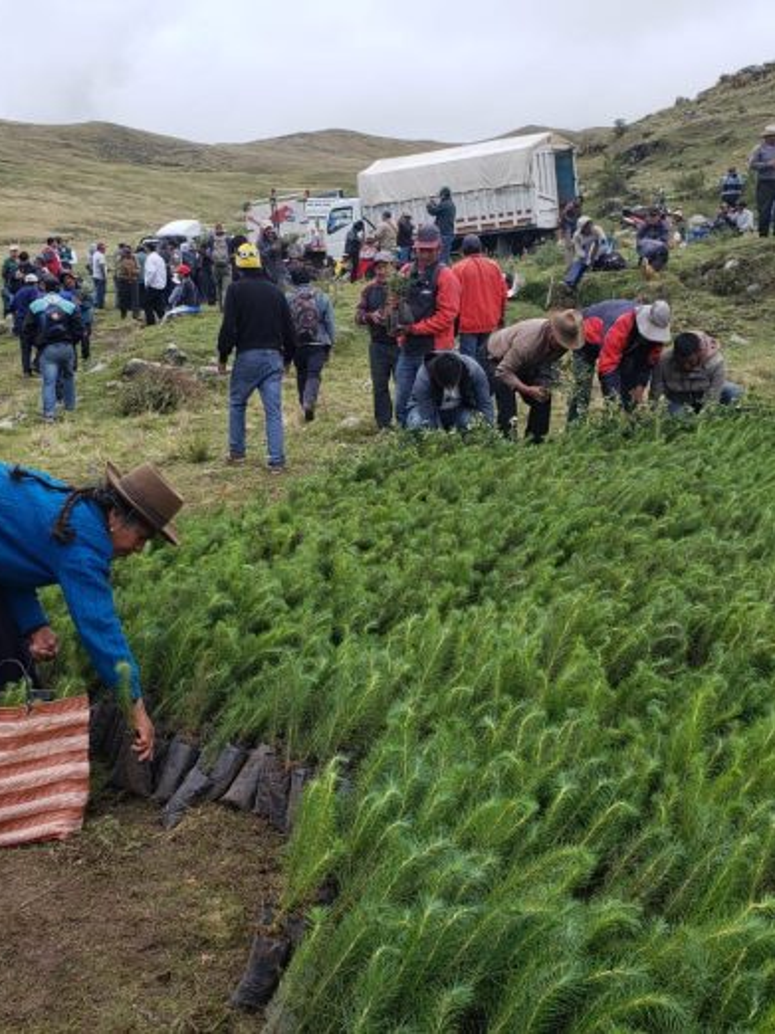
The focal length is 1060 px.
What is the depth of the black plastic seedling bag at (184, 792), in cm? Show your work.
Opposite edges: (207, 770), (163, 824)
Physical size ≈ 25.2 cm
Apparent size = √((207 - 163)² + (824 - 770)²) = 70 px
Depth = focal length · physical size / apparent size = 1060 · 25.2 / 70 = 381.6 cm
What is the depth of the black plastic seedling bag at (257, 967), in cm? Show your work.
Opposite edges: (278, 932), (245, 1012)
Physical size ≈ 23.2 cm
Apparent size = √((278 - 245)² + (1012 - 932)²) = 87 px
Depth = focal length · physical size / apparent size = 1060 · 23.2 / 87 = 282.7 cm
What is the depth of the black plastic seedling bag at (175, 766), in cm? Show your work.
Opposite edges: (191, 739), (155, 802)
Physical size ≈ 27.1 cm
Apparent size = √((191 - 155)² + (802 - 739)²) = 73 px
Depth = focal length · physical size / apparent size = 1060 · 27.1 / 73 = 393.5 cm
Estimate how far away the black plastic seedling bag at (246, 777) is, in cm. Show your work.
Opposite edges: (270, 747), (232, 807)
Physical size ≈ 26.0 cm
Apparent size = √((270 - 232)² + (807 - 747)²) = 71 px
Depth = focal length · physical size / apparent size = 1060 · 26.0 / 71 = 388.2 cm
